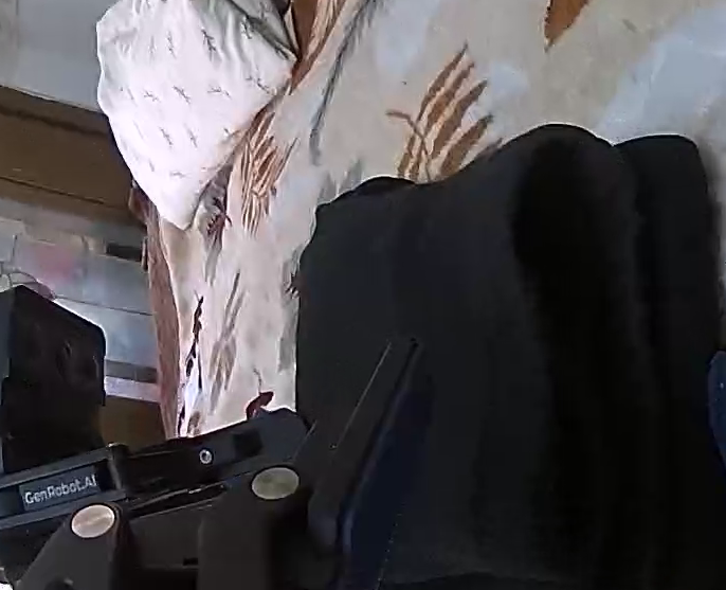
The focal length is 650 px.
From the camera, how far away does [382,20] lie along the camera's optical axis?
0.41m

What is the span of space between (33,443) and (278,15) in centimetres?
47.9

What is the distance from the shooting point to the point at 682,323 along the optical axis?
5.73 inches

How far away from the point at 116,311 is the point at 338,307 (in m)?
1.20

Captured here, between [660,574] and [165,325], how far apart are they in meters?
0.95

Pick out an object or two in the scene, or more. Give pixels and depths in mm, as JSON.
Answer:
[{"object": "white pillow", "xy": [187, 86], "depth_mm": 632}]

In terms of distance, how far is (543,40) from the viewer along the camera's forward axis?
233mm

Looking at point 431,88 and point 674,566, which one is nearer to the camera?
point 674,566

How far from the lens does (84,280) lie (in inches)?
51.17

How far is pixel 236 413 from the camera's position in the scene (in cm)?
56.2

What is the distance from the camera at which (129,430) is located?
1284 millimetres

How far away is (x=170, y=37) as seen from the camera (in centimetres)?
61.0

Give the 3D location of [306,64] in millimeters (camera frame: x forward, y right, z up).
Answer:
(570, -59, 205)

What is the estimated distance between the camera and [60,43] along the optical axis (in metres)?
1.24

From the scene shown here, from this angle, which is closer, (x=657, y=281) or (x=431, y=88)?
(x=657, y=281)

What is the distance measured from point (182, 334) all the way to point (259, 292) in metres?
0.41

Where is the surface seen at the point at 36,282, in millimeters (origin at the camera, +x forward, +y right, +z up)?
(1256, -700, -2)

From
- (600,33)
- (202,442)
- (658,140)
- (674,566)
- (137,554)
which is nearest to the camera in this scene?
(137,554)
